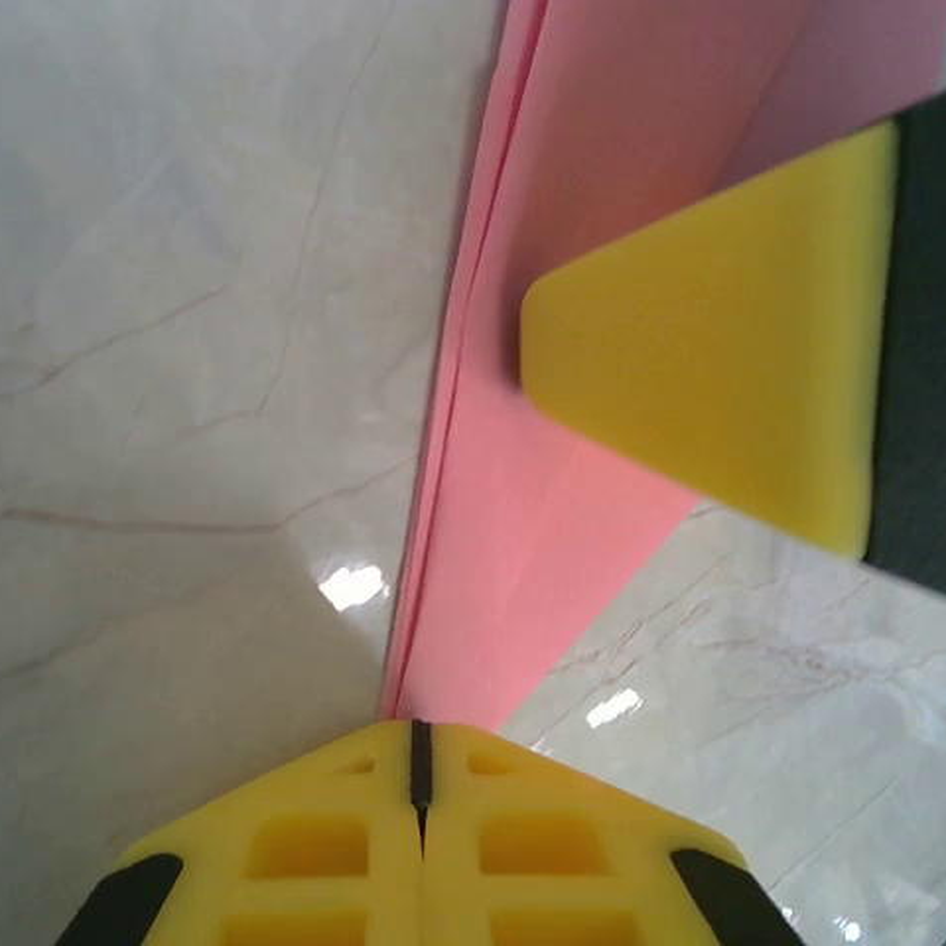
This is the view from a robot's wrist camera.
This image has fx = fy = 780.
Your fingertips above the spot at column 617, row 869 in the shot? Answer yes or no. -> Yes.
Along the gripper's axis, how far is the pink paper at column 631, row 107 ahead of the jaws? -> 1.5 inches or so.
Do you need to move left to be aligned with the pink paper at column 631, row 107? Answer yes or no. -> no
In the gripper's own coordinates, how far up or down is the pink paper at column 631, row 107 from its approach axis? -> Just 2.8 inches up.
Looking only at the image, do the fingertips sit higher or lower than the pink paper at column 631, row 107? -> In the image, the fingertips appear lower than the pink paper at column 631, row 107.
